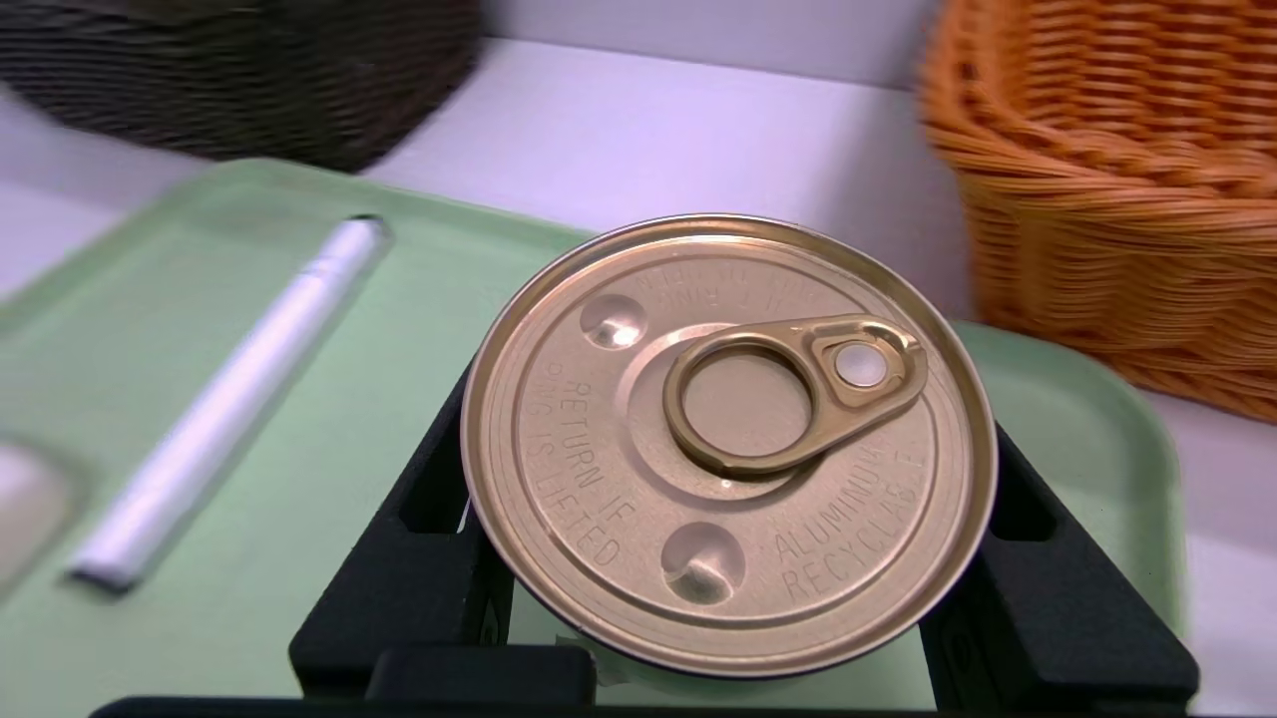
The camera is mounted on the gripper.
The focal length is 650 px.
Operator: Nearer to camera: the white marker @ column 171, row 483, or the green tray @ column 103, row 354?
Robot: the white marker
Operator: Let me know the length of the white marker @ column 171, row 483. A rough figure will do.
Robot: 149 mm
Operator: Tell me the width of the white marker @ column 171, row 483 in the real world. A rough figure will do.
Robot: 19 mm
